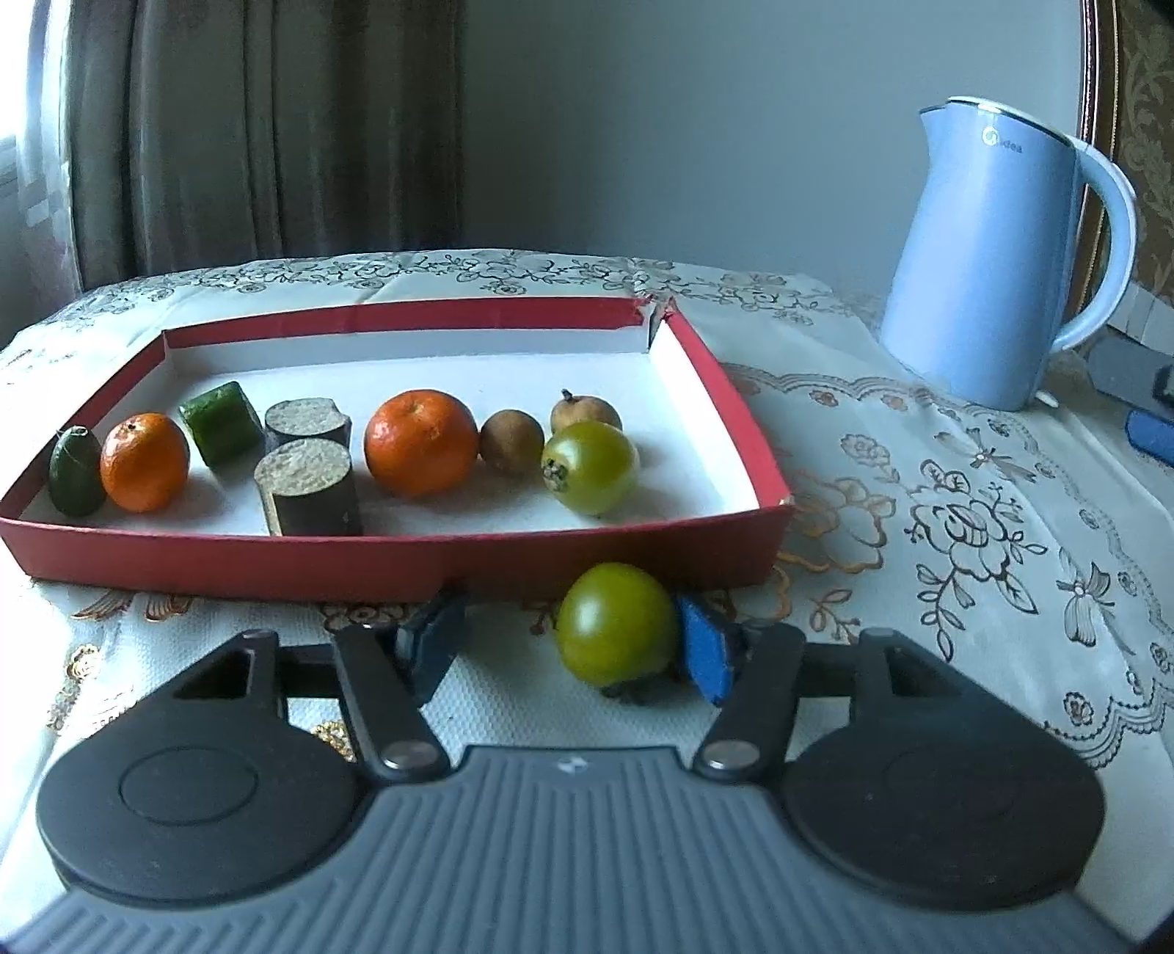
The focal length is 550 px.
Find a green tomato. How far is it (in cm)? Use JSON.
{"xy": [588, 461], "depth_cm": 18.9}
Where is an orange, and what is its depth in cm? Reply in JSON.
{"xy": [144, 461], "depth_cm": 17.0}
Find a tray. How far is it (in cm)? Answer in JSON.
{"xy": [585, 339], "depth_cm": 31.3}
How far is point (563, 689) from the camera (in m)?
0.148
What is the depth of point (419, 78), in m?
0.916
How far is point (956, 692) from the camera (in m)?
0.066
